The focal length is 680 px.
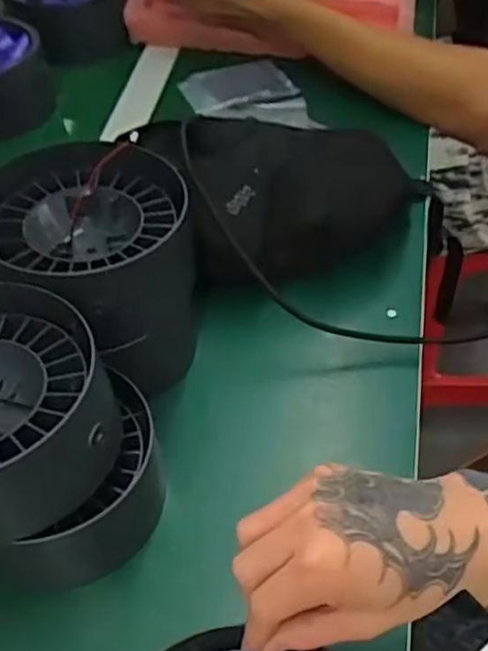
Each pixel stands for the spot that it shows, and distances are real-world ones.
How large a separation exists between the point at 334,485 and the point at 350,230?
12.58 inches

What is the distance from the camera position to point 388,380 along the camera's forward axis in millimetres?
545

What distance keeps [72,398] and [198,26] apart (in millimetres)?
646

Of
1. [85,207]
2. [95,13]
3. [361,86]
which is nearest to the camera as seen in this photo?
[85,207]

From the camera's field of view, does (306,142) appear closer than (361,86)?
Yes

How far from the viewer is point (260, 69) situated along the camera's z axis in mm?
850

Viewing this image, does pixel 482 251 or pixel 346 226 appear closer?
pixel 346 226

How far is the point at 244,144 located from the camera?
0.577 metres

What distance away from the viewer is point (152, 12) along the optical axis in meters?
0.921

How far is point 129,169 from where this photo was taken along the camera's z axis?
536 millimetres

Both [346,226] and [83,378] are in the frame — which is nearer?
[83,378]

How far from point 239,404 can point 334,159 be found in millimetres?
220

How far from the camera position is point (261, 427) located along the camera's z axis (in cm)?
50.1

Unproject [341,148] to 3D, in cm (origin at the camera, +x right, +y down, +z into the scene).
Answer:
(8.3, -13.9, 60.5)

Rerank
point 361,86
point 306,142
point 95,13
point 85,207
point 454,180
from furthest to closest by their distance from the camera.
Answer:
point 454,180, point 95,13, point 361,86, point 306,142, point 85,207

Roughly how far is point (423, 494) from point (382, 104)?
1.965ft

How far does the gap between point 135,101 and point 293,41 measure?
212mm

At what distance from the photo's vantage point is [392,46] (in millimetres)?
779

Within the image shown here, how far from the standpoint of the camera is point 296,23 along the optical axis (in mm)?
842

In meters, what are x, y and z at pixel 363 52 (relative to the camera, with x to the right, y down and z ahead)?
(0.129, -0.272, 0.783)

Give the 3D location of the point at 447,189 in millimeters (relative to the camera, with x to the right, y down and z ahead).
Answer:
(293, -182, 1016)

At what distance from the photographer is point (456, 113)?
2.582 feet

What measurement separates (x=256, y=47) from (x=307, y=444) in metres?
0.568
